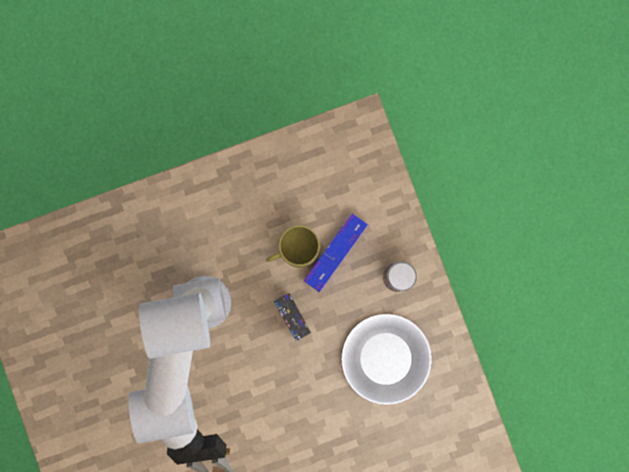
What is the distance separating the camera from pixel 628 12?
3452 mm

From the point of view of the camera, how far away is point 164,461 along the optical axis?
7.914 feet

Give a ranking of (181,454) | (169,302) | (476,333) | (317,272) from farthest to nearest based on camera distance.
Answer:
(476,333) → (317,272) → (181,454) → (169,302)

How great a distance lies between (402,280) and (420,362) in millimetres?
221

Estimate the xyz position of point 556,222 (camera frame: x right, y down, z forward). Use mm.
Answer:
(784, -43, 3402)

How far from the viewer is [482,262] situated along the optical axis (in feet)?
11.120

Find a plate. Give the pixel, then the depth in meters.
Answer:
(386, 359), 2.433 meters

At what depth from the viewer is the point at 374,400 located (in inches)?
94.72

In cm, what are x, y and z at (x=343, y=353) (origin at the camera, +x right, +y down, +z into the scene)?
(6.6, 26.9, 241.1)

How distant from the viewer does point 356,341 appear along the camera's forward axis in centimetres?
242.5

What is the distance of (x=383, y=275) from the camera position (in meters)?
2.422

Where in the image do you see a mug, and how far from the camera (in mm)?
(298, 247), 2446 mm

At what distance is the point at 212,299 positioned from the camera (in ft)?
7.248

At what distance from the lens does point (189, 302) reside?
1720mm

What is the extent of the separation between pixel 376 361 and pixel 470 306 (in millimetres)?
1014

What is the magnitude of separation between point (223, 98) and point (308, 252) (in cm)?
111.2

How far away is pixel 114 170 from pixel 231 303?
3.678 ft

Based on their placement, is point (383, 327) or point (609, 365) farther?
point (609, 365)

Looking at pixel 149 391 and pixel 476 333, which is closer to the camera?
pixel 149 391
